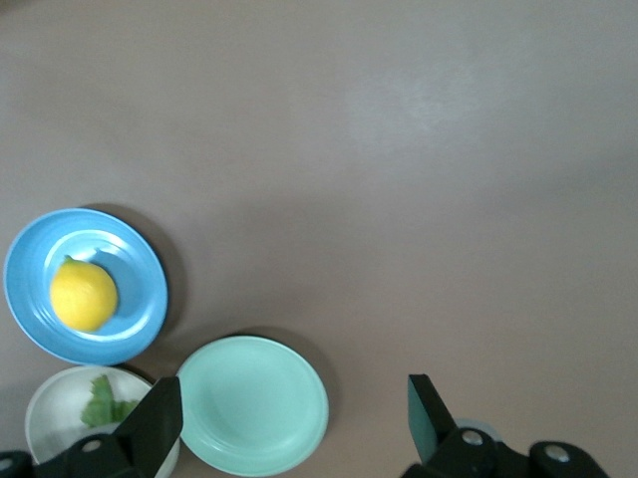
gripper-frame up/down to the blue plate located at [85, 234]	1.3 inches up
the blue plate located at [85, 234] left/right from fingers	10.7 inches left
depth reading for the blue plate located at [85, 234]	18.2 inches
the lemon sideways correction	9.8 inches left
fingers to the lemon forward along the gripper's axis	10.2 inches
